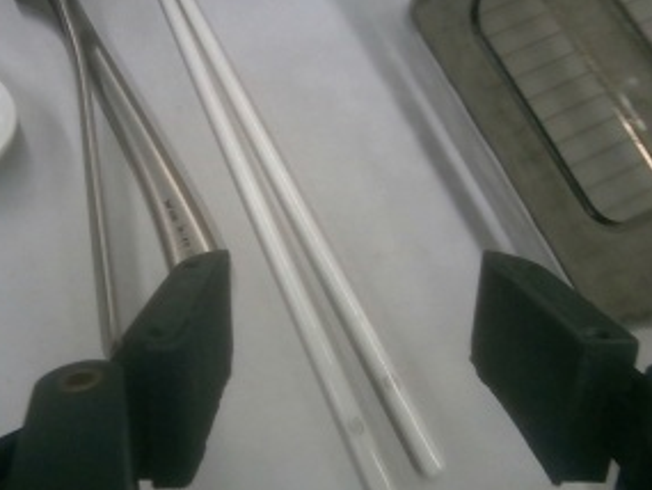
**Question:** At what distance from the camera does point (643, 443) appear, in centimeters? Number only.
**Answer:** 6.0

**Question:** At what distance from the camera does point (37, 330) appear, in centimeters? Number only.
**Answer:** 16.2

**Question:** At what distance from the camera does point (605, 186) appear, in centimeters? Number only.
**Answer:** 14.6

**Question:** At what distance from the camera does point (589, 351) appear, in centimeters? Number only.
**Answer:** 6.8

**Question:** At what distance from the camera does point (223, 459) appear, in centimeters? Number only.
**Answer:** 15.8

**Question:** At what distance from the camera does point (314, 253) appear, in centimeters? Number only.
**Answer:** 17.6

